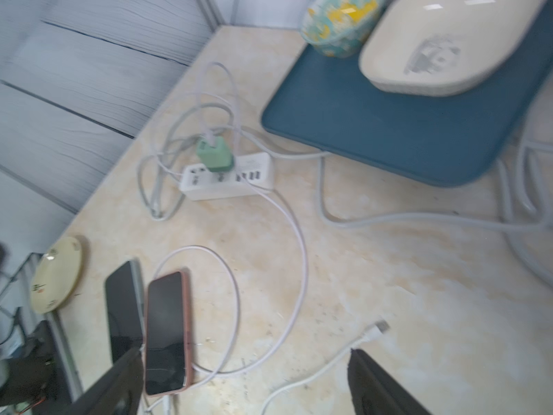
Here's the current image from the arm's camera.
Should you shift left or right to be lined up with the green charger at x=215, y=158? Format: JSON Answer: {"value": "left"}
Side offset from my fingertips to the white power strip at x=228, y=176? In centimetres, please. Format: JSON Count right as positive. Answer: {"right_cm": -3.2}
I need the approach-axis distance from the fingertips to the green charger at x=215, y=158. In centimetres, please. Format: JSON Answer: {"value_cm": 26.9}
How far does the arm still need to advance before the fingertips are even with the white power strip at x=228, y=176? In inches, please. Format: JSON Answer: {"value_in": 11.0}
